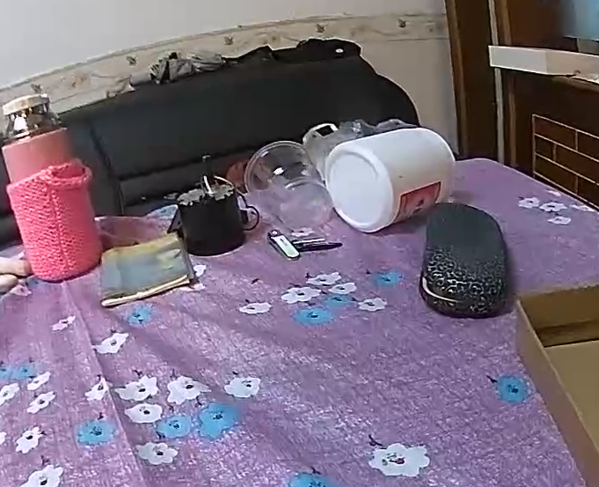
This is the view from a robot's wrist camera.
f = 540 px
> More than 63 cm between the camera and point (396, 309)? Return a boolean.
false
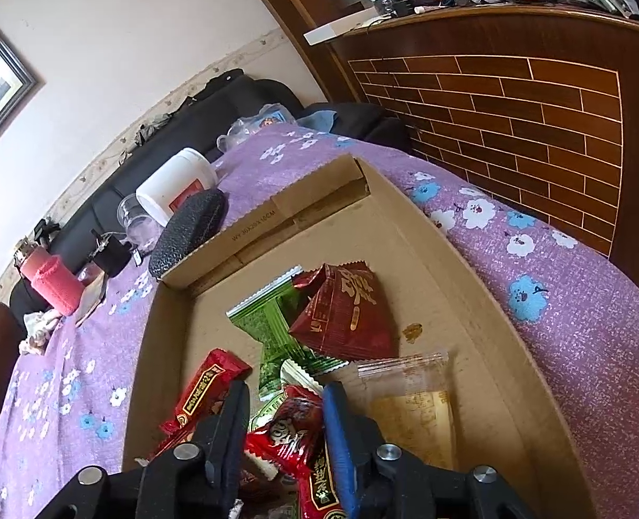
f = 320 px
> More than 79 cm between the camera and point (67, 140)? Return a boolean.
true
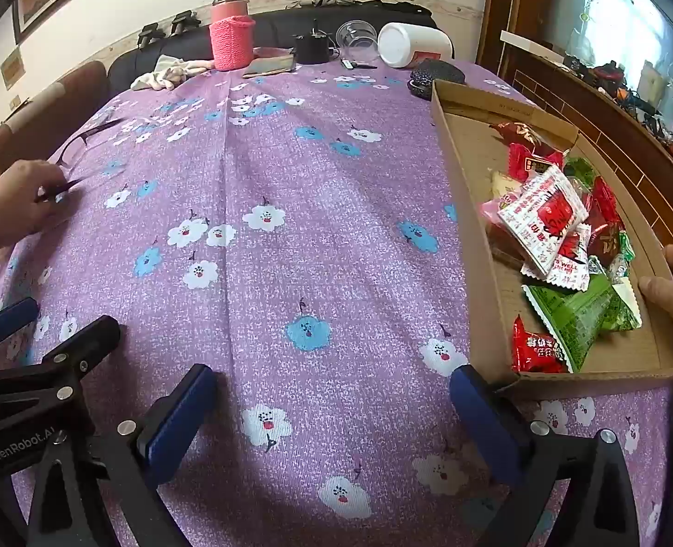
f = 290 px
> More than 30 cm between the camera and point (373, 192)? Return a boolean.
false
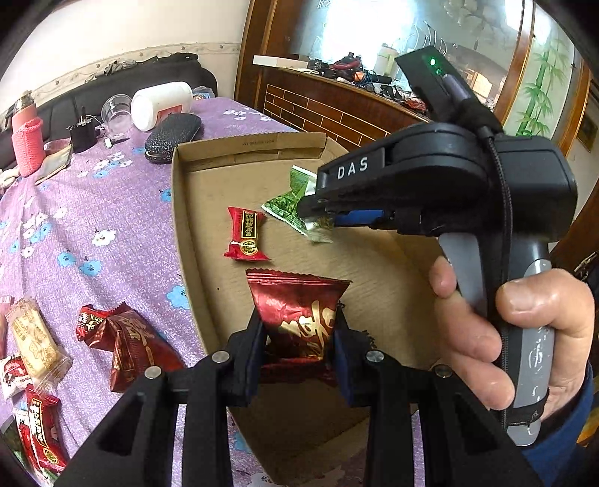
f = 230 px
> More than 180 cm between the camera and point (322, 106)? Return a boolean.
false
